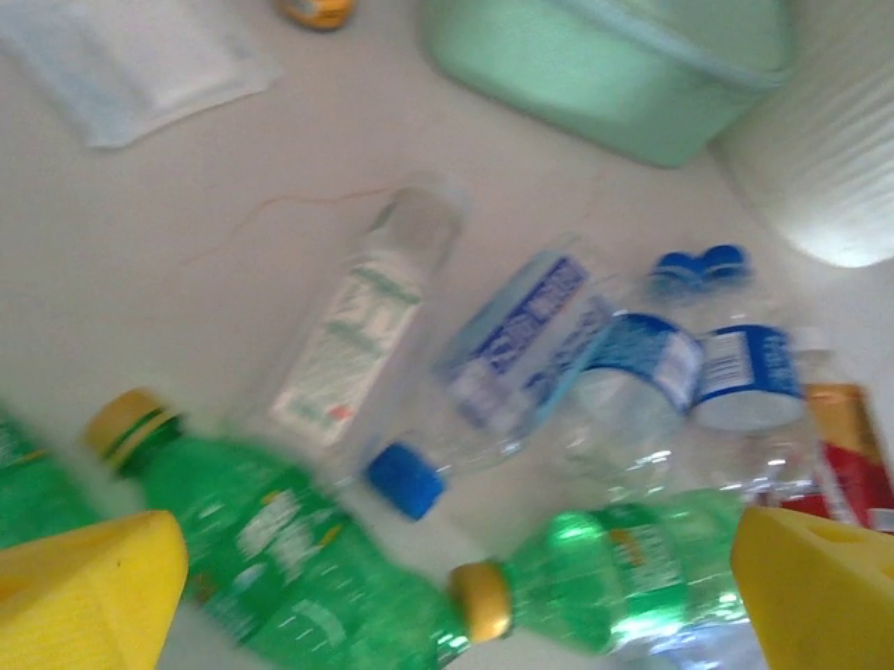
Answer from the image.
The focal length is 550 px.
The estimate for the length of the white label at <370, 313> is 7.6 centimetres.
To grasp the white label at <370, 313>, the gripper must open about 3.0 centimetres.
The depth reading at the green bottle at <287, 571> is 18.2 centimetres.
